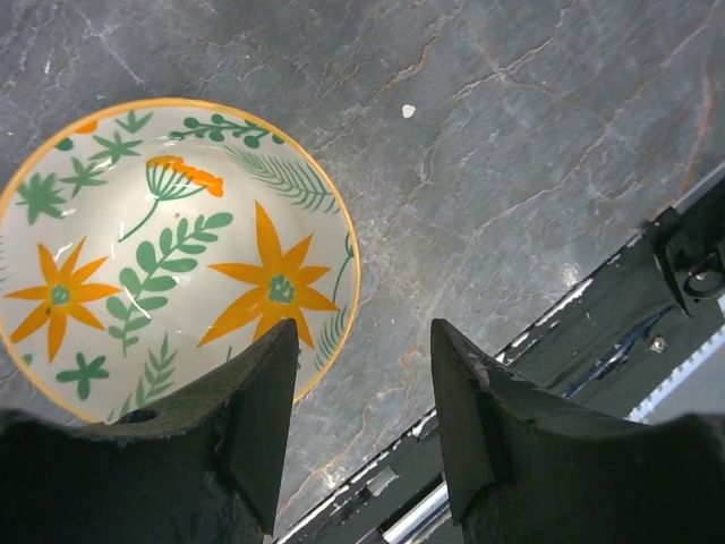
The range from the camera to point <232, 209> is 7.6 inches.
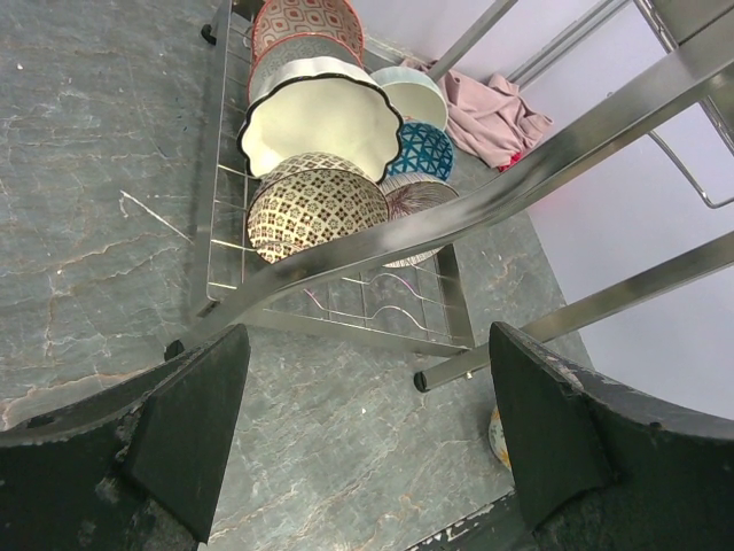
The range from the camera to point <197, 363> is 4.2 inches.
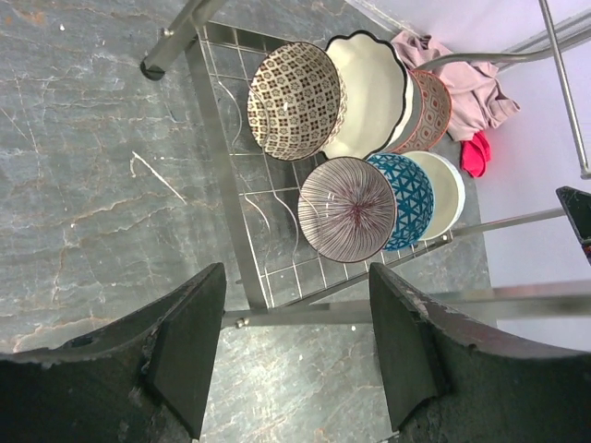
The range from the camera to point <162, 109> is 14.4 inches.
